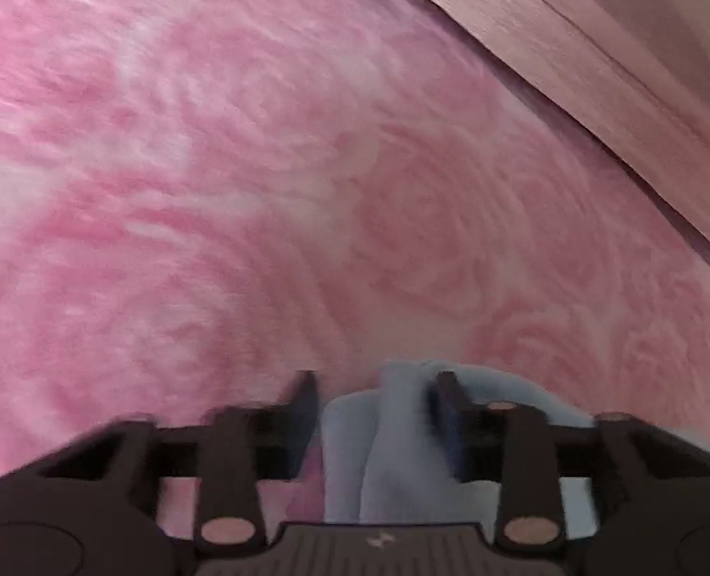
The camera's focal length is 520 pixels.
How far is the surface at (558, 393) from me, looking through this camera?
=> ~0.257m
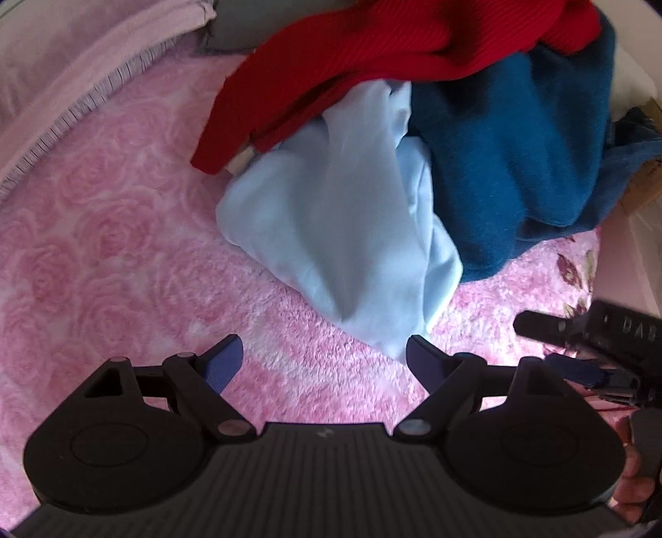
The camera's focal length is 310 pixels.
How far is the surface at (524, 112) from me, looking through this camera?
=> ~0.243m
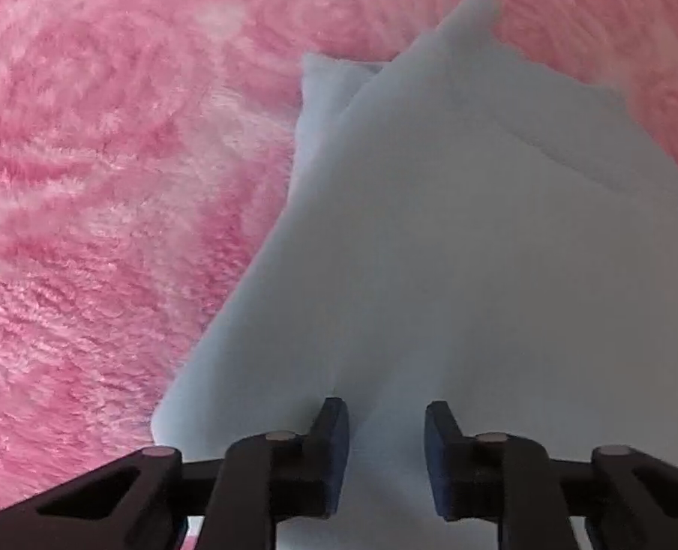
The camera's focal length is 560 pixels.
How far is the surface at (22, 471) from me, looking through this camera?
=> ~0.145m
